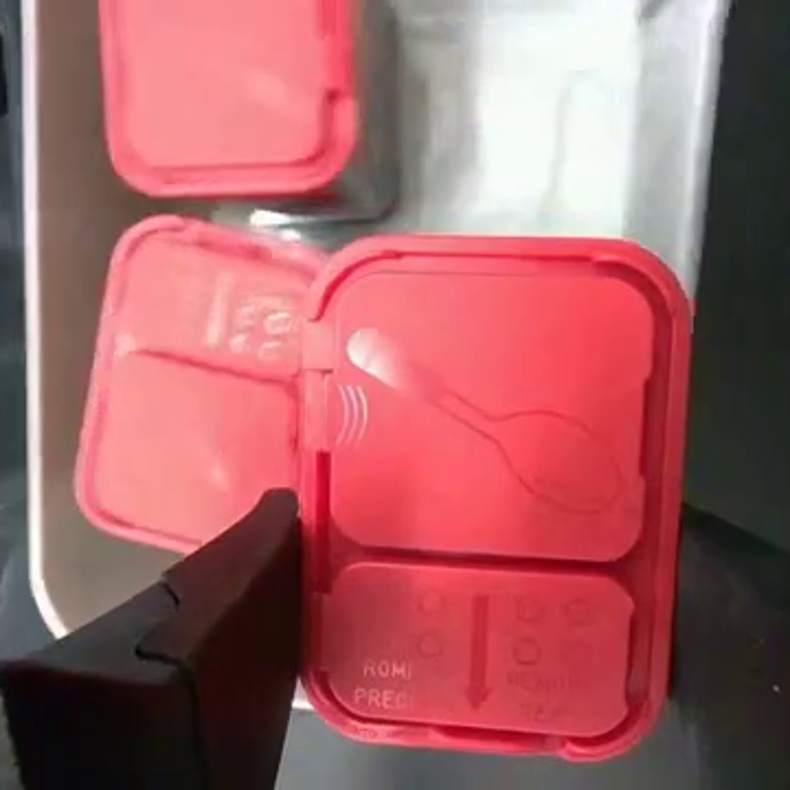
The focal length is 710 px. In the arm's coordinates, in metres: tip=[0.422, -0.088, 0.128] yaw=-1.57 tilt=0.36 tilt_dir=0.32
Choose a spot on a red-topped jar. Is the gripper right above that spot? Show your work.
Red-topped jar: pixel (494, 494)
Where the gripper would land: (467, 524)
Error right in the picture ~ 0.004 m
Error up in the picture ~ 0.007 m
Picture right, in the arm's axes = (cos(yaw), sin(yaw)) = (cos(-1.57), sin(-1.57)) = (0.001, -1.000)
Picture up, in the arm's axes = (-sin(yaw), cos(yaw)) = (1.000, 0.001)
Move = error right * picture right + error up * picture up = 0.004 * (0.001, -1.000) + 0.007 * (1.000, 0.001) = (0.007, -0.004) m
Goal = tip + move = (0.422, -0.088) + (0.007, -0.004) = (0.429, -0.092) m
Length of the move = sqrt(0.007**2 + (-0.004)**2) = 0.008 m
Lined up (within 0.02 m)? 0.008 < 0.02, so yes
